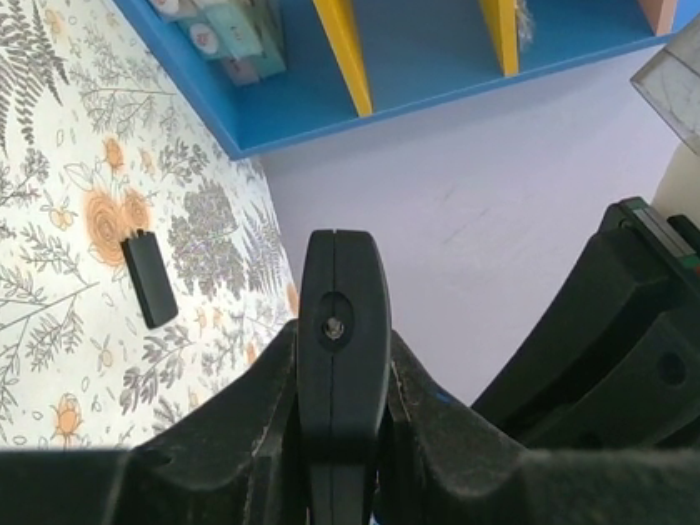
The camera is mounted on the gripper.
The estimated depth of the surface at [340, 122] from the camera is 60 cm.
The estimated depth of the surface at [679, 275] from the camera is 16 cm.
The estimated depth of the surface at [357, 487] from the camera is 9 cm.
The estimated depth of the surface at [19, 415] from the camera is 27 cm.
